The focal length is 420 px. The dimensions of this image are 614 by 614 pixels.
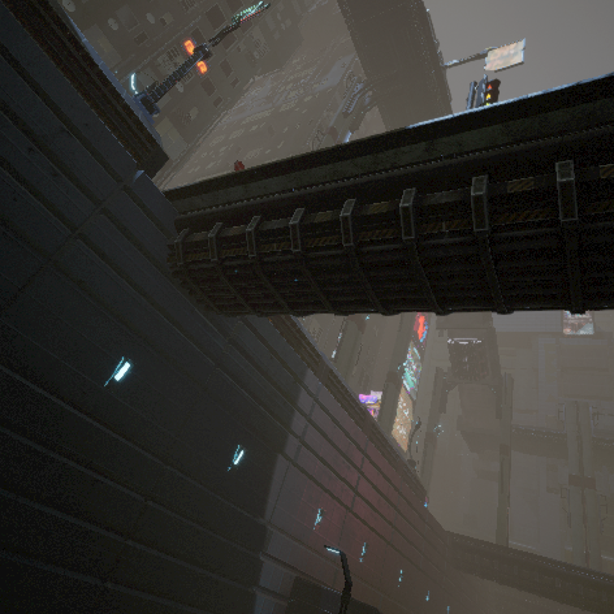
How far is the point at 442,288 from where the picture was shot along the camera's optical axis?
887 centimetres

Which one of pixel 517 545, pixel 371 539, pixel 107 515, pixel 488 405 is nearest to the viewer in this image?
pixel 107 515

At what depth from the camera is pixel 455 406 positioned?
8021cm

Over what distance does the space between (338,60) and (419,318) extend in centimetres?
3686

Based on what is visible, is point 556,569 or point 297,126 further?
point 297,126

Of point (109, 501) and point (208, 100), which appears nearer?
point (109, 501)

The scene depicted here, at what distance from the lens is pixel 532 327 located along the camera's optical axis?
72591mm

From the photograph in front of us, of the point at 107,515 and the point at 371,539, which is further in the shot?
the point at 371,539

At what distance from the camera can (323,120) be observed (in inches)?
1544

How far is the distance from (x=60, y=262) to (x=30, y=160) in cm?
235

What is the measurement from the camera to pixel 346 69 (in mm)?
43786

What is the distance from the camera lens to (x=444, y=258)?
324 inches

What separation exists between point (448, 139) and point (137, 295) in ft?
28.6

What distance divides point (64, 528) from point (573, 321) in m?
78.6

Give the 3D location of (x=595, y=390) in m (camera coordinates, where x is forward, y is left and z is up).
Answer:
(59.70, -40.39, -11.46)

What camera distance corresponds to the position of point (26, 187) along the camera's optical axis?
30.0ft

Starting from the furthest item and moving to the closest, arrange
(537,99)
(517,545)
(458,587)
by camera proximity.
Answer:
(517,545), (458,587), (537,99)

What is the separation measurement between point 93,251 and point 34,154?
8.33 feet

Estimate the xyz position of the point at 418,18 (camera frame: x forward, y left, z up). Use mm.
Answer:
(28619, -8203, 21202)

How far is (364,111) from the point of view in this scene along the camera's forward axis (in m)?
32.9

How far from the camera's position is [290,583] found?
17158mm

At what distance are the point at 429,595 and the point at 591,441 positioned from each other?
25.6 metres

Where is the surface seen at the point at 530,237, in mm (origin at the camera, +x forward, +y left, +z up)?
(7159, -3891, 1235)
